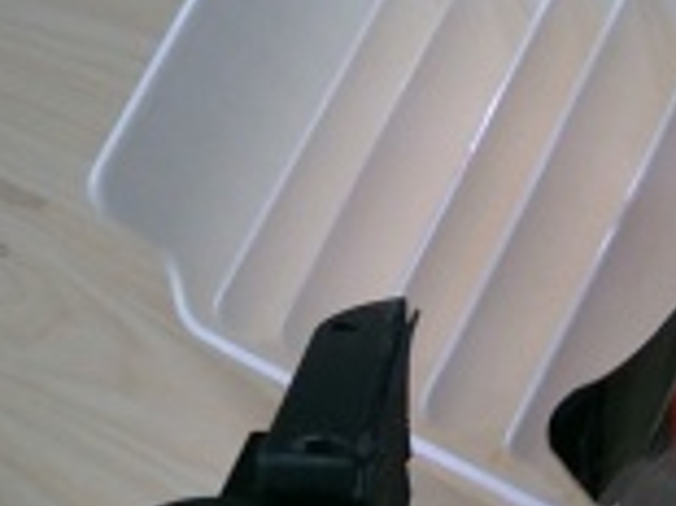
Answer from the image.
Measured point to point, point (246, 93) and the white ribbed tray at pixel (194, 111) are 0.7 inches apart.
The white ribbed tray at pixel (194, 111) is at a depth of 11.4 inches.
The camera is separated from point (447, 377) by 9.1 inches.
Comparing point (220, 372) with point (586, 37), the object at greater depth is point (220, 372).
The z-distance from the camera to point (246, 93) is 11.7 inches.
Point (45, 503) appears at a camera distance of 14.6 inches.
